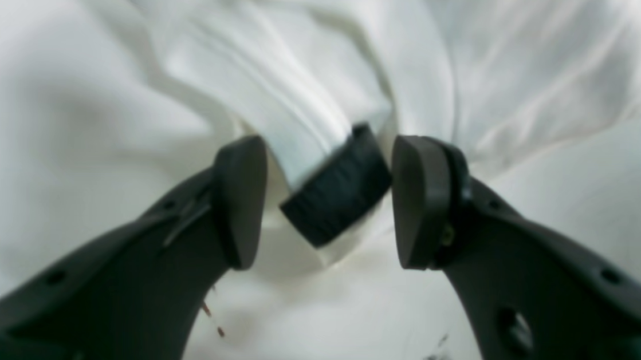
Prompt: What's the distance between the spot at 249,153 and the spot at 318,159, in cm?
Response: 2.6cm or so.

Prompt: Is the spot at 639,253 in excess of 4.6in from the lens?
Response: Yep

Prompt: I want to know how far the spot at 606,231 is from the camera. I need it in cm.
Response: It's about 15.4cm away.

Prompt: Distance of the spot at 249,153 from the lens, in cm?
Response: Roughly 10.0cm.

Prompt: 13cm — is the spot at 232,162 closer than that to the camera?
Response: Yep

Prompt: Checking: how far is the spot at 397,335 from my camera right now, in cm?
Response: Depth: 16.0cm.

